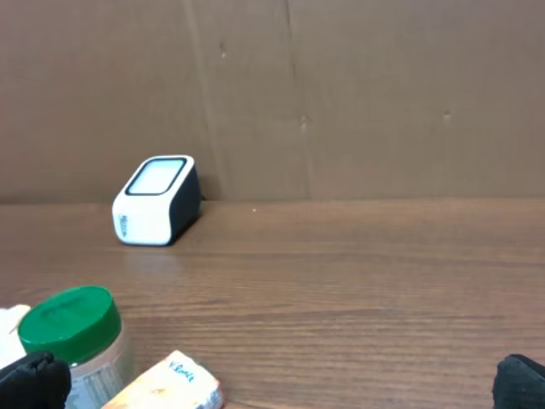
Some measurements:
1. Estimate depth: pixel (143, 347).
40 centimetres
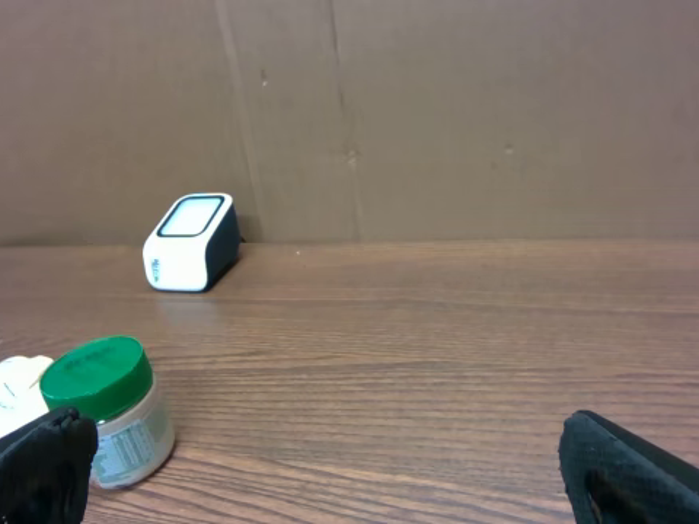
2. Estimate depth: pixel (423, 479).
30 centimetres
